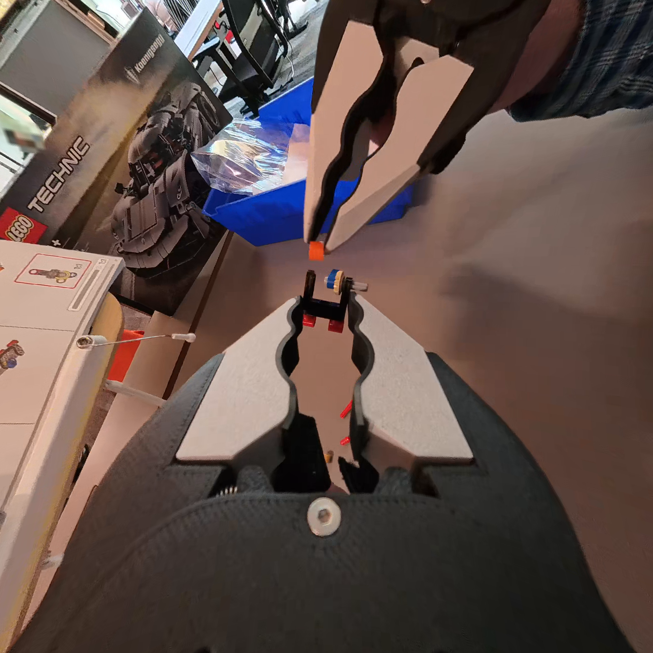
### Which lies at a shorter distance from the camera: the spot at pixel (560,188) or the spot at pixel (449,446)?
the spot at pixel (449,446)

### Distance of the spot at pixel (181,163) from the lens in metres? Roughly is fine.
0.47 m

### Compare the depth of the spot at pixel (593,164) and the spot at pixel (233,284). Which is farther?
the spot at pixel (233,284)

